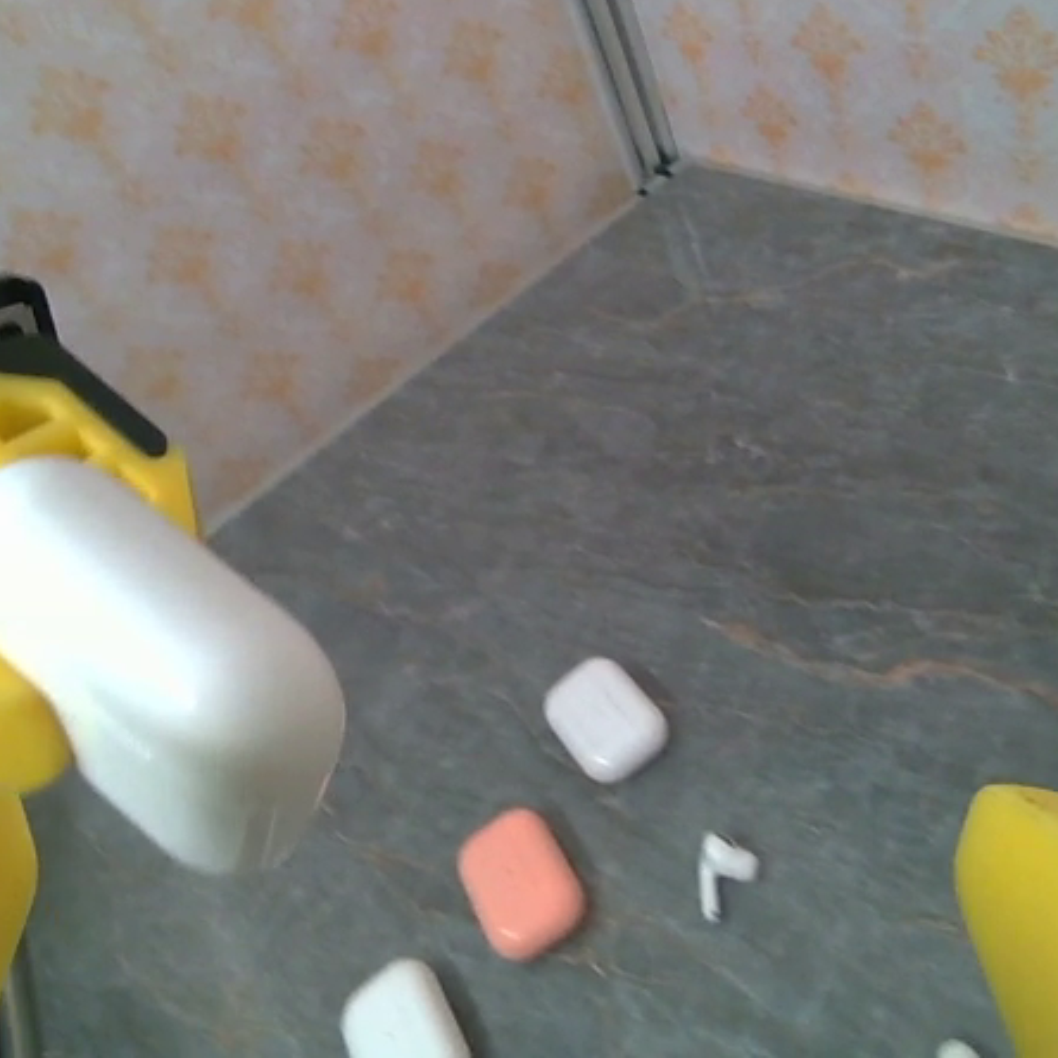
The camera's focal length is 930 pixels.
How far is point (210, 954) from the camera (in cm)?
45.4
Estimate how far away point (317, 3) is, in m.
0.68
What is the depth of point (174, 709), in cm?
10.6
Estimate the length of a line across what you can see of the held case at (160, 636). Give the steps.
Real size ≈ 3.0 cm
Opposite edges: (69, 739), (224, 564)
Size in pixels = √((224 − 69)² + (739 − 564)²) = 234 px
